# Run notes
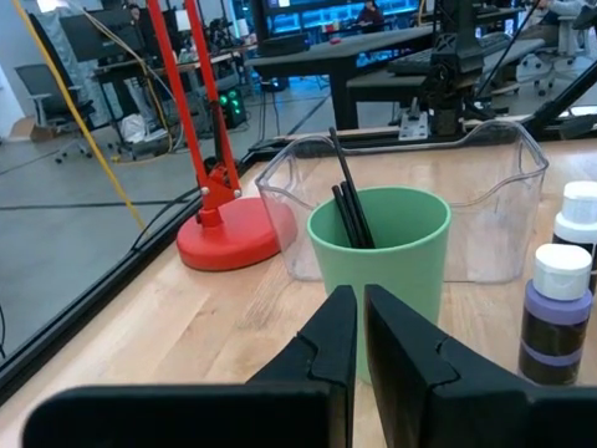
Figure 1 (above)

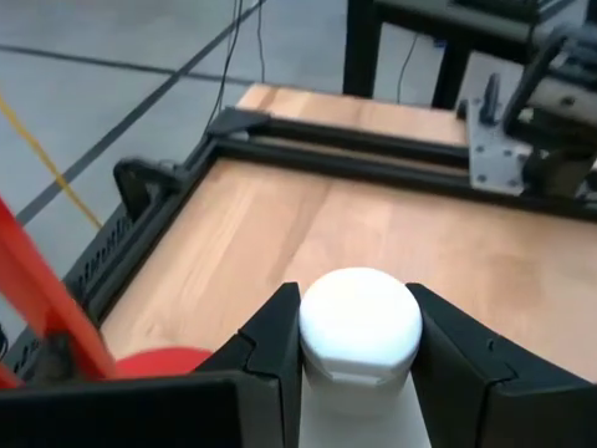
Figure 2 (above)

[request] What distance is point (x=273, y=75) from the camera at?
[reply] about 247 cm
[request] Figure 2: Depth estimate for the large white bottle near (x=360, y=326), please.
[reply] about 8 cm
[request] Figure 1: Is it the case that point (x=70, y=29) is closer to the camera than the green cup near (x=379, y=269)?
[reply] nope
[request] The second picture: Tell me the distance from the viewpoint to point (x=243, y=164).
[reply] about 46 cm
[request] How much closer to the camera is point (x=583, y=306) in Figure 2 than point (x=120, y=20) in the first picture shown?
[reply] 353 cm
